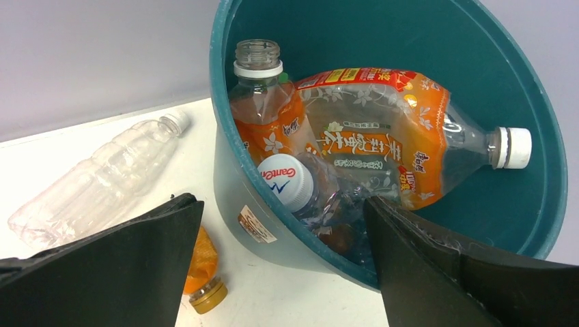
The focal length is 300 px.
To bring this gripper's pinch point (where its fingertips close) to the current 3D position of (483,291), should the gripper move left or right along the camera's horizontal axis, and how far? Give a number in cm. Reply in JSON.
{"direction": "right", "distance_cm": 4.3}

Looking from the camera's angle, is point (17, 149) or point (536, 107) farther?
point (17, 149)

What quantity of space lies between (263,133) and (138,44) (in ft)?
0.673

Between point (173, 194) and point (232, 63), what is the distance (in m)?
0.244

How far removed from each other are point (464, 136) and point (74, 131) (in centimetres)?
42.5

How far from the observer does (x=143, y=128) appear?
35.6 cm

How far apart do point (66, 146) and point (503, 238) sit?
0.449 metres

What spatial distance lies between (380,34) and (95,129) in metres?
0.355

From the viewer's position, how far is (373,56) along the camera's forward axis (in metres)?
0.280

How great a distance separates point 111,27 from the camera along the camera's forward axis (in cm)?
26.9

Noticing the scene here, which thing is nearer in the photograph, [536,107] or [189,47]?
[536,107]

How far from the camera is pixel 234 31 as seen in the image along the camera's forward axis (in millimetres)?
170

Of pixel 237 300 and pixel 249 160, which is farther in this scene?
pixel 237 300

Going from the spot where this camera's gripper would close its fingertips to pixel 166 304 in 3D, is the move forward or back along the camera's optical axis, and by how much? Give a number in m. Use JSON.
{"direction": "back", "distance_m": 0.041}

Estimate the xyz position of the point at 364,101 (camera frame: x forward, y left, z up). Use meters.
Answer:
(0.225, -0.058, 0.047)

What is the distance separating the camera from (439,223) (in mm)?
245

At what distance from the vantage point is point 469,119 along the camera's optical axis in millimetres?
220

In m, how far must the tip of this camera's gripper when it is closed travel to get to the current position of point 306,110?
0.112

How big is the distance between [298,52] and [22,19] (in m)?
0.219

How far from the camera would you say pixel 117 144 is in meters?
0.334

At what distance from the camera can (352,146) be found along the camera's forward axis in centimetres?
24.8

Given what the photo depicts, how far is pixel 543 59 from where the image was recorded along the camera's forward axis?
247 millimetres

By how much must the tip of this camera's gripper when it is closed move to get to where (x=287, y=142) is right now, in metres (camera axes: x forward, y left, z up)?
(0.047, -0.003, 0.032)

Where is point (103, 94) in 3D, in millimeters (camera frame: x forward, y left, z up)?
(347, 217, 81)

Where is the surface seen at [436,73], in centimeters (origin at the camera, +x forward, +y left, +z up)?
(26.9, -13.6, 8.2)

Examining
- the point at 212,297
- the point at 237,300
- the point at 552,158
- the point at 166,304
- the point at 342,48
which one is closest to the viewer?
the point at 166,304

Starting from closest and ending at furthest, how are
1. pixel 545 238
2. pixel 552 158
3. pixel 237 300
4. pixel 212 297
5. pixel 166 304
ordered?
pixel 166 304 < pixel 545 238 < pixel 552 158 < pixel 212 297 < pixel 237 300
